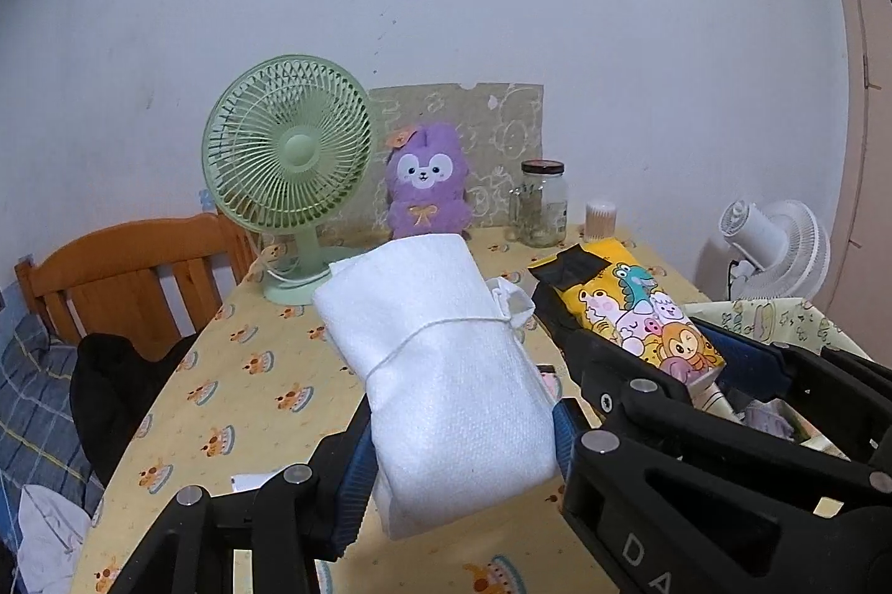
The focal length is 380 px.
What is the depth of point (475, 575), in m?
0.191
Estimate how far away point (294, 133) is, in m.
0.359
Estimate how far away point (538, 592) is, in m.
0.178
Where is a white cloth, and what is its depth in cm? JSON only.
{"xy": [461, 422], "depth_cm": 9.7}
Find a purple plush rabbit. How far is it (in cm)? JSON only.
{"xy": [427, 170], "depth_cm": 58.9}
